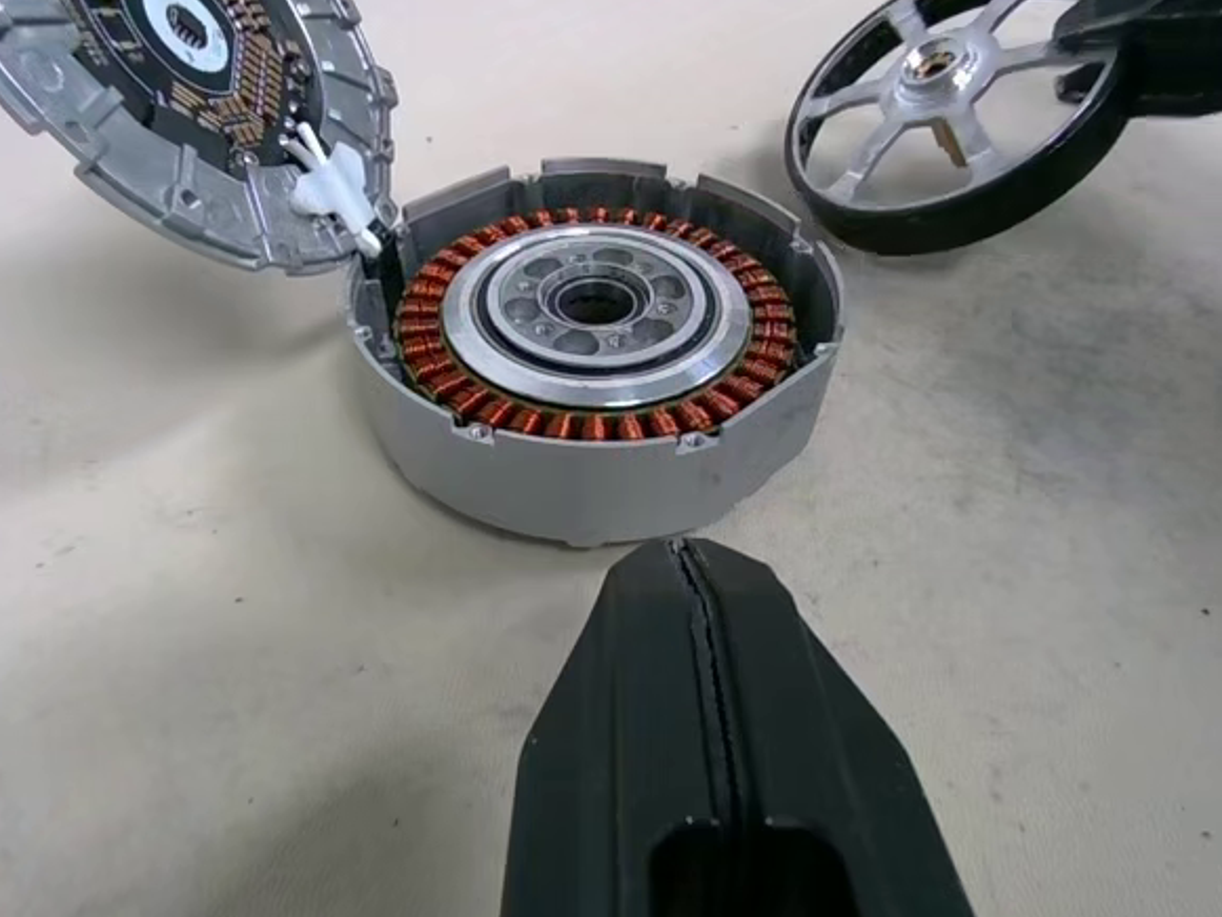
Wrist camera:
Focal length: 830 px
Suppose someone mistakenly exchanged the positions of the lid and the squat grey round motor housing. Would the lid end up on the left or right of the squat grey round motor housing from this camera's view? Right.
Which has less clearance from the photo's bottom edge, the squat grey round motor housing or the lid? The squat grey round motor housing.
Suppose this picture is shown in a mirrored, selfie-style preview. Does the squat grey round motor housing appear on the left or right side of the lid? Left.
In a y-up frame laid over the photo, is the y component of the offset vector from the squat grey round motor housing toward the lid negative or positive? Positive.
